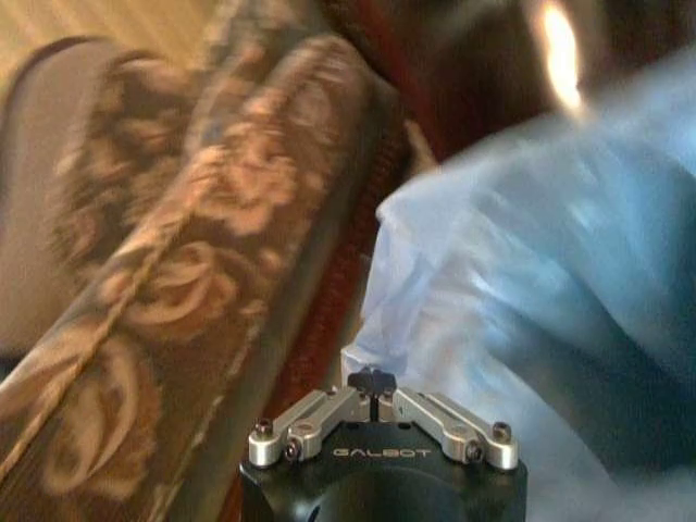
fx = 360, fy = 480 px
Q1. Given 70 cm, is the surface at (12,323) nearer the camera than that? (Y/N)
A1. N.

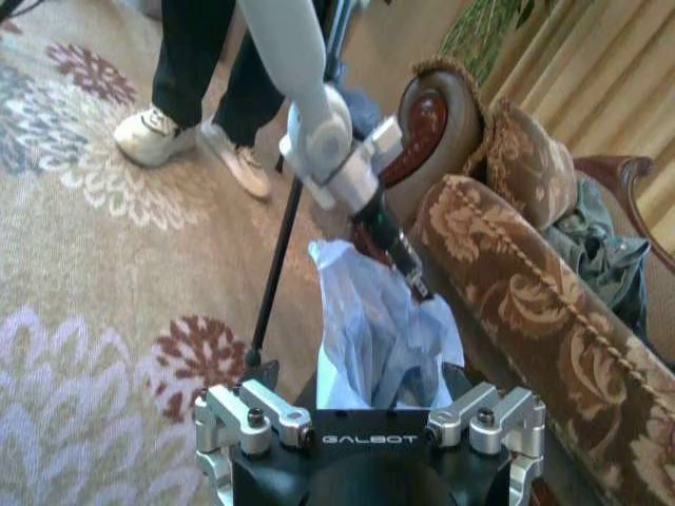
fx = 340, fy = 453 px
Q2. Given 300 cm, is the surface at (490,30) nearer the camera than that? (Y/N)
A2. Y.

